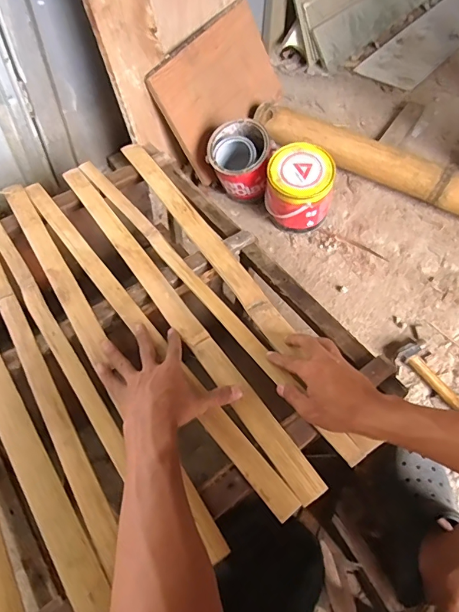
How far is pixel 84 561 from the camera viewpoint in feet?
1.460

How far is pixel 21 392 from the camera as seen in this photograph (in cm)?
55.3

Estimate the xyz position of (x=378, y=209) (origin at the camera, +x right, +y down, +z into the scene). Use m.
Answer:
(0.379, -0.245, 1.106)

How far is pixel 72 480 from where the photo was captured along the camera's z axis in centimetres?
49.2

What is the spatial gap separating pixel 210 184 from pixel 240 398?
76.8cm

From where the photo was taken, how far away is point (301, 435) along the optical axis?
1.791ft

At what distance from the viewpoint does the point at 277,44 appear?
4.785 feet

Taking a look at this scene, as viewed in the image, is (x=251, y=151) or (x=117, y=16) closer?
(x=117, y=16)

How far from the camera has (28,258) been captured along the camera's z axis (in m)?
0.677

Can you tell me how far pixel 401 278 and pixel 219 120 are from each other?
0.622 meters

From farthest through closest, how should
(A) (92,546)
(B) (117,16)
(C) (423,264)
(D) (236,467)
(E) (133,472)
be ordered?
(C) (423,264), (B) (117,16), (D) (236,467), (A) (92,546), (E) (133,472)

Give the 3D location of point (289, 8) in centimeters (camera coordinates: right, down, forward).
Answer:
(19.1, -95.0, 137.6)

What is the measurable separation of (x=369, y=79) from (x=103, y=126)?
2.960 feet

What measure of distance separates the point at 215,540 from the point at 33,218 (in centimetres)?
55.7

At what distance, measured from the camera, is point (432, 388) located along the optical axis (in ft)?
2.824

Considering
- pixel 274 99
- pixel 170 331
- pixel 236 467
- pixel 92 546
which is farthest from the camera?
pixel 274 99

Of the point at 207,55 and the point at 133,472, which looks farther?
the point at 207,55

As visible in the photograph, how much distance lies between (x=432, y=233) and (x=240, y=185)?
0.483 m

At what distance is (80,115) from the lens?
107.8 cm

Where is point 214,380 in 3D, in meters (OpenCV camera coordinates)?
(-0.019, 0.096, 0.563)

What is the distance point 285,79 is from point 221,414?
128.5 cm

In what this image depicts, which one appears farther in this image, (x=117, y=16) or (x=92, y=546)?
(x=117, y=16)

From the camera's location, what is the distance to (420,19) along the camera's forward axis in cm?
170.1
